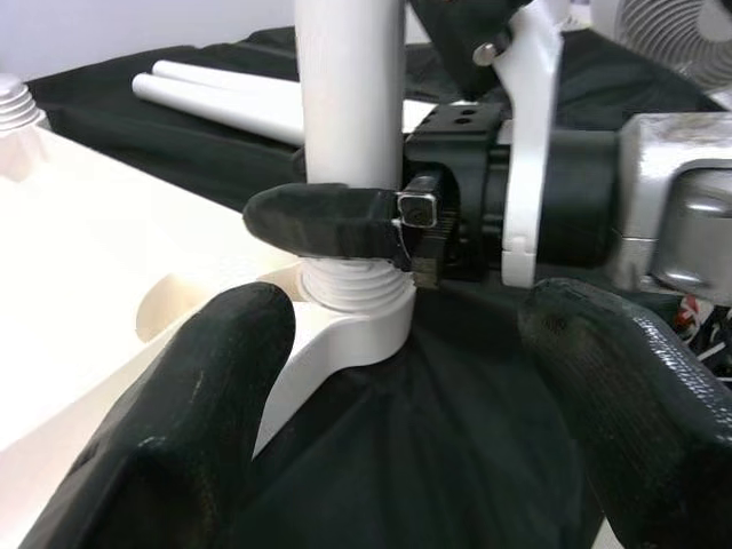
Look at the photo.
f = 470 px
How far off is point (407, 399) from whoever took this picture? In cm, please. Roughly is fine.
20 cm.
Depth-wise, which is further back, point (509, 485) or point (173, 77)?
Point (173, 77).
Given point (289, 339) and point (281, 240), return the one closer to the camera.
Point (289, 339).
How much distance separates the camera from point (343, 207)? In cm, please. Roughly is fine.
15 cm.
